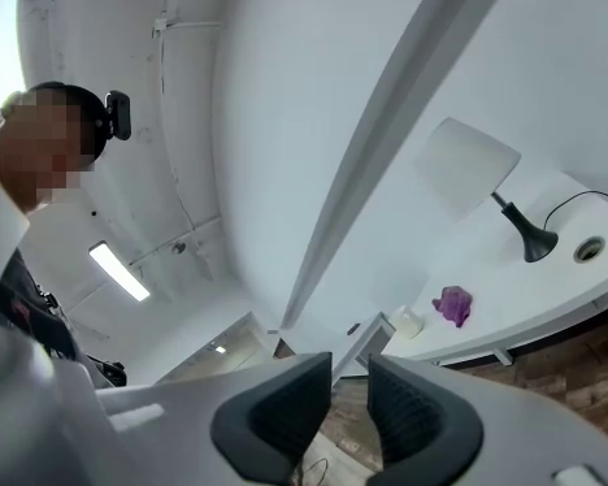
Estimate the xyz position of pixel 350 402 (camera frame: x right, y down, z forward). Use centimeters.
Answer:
(48.7, 200.7, 196.5)

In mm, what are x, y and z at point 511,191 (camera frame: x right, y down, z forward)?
(732, -213, 456)

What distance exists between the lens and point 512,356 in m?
0.594

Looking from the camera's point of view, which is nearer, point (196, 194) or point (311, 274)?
point (311, 274)

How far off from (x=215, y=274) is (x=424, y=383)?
422.4 cm

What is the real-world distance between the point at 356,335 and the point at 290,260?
0.851 metres

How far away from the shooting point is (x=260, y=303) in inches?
142.67

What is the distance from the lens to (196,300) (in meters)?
3.641

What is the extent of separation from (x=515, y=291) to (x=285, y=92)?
1285mm

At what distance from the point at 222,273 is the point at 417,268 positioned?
3844 mm

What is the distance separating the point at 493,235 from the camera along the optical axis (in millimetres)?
546

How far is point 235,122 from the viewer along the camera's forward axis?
4.889 feet

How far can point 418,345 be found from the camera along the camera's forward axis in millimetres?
453

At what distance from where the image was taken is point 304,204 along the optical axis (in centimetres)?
125.0

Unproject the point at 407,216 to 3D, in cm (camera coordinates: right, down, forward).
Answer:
(50.5, -14.1, 87.7)

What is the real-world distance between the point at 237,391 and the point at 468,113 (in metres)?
0.902

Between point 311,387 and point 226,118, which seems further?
point 226,118

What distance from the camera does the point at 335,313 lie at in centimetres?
191.2

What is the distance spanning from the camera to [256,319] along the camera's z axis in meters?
3.686

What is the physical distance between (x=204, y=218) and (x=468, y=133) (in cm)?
302.7

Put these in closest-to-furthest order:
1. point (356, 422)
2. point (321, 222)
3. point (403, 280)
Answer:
1. point (403, 280)
2. point (321, 222)
3. point (356, 422)

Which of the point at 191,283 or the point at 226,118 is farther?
the point at 191,283

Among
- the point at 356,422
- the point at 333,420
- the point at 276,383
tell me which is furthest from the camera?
the point at 333,420
